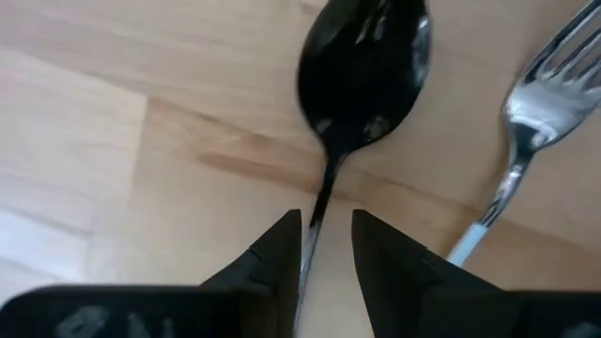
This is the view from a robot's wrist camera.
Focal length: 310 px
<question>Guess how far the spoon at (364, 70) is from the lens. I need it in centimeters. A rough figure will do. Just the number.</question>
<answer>9</answer>
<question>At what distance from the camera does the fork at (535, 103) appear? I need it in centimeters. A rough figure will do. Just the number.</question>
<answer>9</answer>
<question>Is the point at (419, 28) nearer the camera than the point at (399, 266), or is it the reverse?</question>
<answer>point at (399, 266)</answer>
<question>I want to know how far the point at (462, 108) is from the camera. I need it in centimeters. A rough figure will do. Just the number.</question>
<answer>10</answer>
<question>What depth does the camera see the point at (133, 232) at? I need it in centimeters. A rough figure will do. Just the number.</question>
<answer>12</answer>
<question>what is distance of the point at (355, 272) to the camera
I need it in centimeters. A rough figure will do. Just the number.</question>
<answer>12</answer>
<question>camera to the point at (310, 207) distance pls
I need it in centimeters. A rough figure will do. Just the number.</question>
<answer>11</answer>
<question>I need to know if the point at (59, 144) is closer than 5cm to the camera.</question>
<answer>No.</answer>
